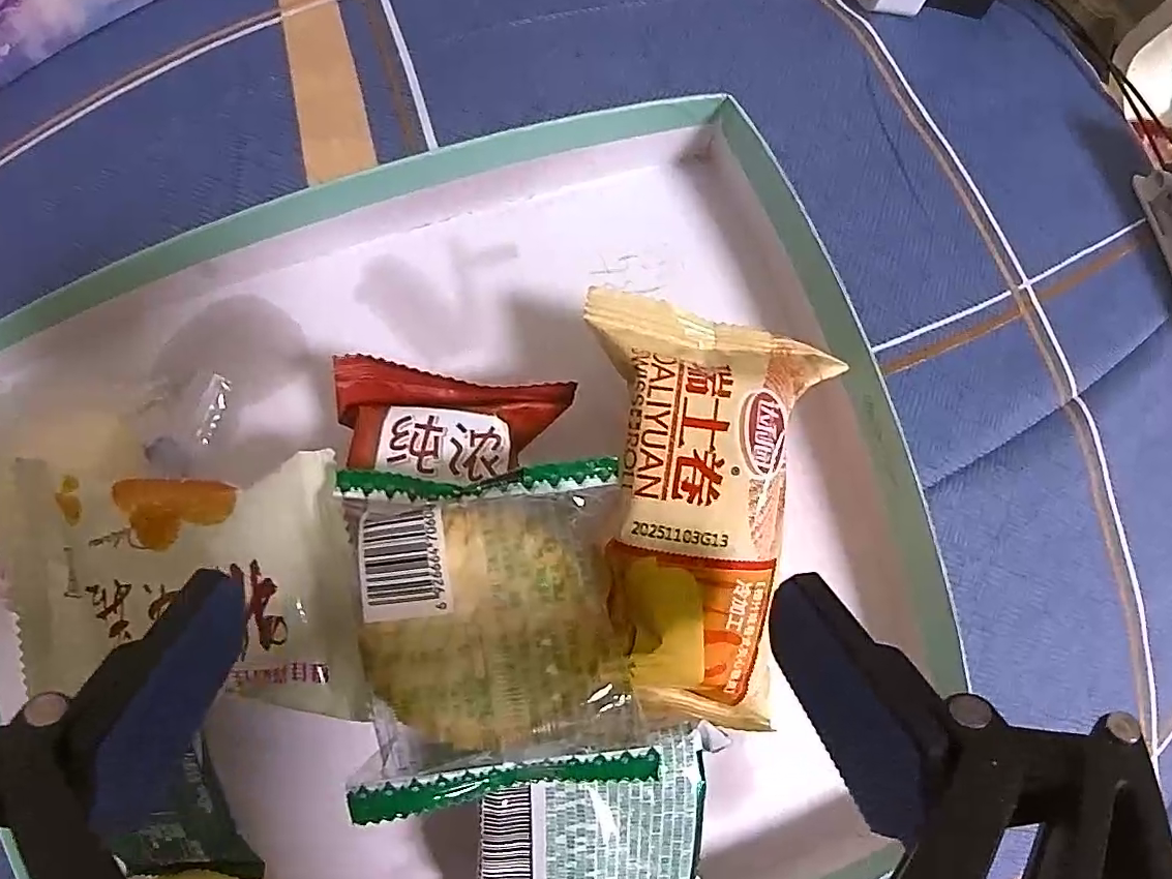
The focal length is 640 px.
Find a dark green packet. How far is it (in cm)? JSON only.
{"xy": [200, 847], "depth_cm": 12.2}
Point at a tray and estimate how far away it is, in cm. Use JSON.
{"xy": [458, 260], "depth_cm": 19.2}
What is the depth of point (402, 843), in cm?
14.3
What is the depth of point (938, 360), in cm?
17.5
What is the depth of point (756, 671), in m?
0.131
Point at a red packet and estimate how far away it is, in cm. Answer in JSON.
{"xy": [413, 423], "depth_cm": 15.1}
